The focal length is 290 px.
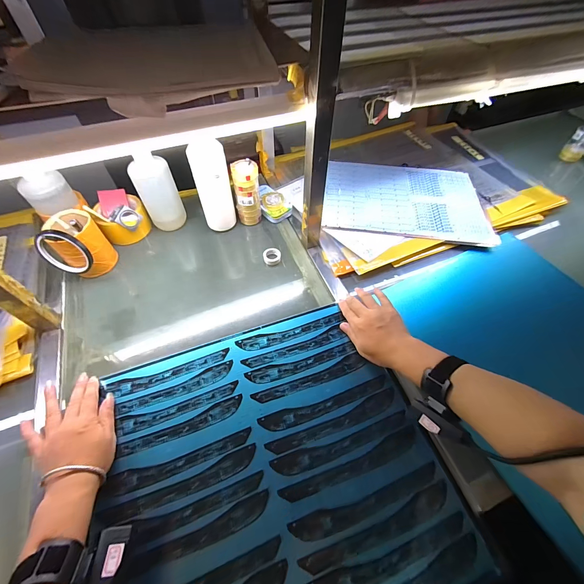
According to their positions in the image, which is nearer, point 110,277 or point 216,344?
point 216,344

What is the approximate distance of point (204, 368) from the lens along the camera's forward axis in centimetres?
47.3

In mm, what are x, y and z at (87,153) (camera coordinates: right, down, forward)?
(-330, -224, 471)

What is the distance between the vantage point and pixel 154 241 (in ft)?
2.132

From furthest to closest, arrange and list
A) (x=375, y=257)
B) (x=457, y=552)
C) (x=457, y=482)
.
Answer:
(x=375, y=257)
(x=457, y=482)
(x=457, y=552)

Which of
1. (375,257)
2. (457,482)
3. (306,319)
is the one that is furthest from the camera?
(375,257)

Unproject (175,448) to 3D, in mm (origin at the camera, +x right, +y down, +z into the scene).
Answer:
(-164, 221, 411)

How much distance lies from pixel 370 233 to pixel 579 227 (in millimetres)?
901

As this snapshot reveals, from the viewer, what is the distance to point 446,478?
390mm

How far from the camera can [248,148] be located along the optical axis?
0.697 m

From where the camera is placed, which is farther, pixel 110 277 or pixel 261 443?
pixel 110 277

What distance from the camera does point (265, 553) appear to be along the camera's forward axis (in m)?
0.350

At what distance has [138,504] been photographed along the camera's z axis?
372 millimetres

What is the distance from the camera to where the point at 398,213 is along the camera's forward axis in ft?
2.204

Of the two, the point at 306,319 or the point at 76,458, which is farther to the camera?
the point at 306,319

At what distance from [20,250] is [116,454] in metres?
0.478

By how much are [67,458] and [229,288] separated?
0.337 meters

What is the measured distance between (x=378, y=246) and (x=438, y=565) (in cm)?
49.3

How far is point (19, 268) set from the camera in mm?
565

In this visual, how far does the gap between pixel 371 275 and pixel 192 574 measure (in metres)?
0.521

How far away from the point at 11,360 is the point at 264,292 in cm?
41.9

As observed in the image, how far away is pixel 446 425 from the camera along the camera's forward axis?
0.365m

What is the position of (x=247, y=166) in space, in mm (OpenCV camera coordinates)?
(-86, -243, 565)
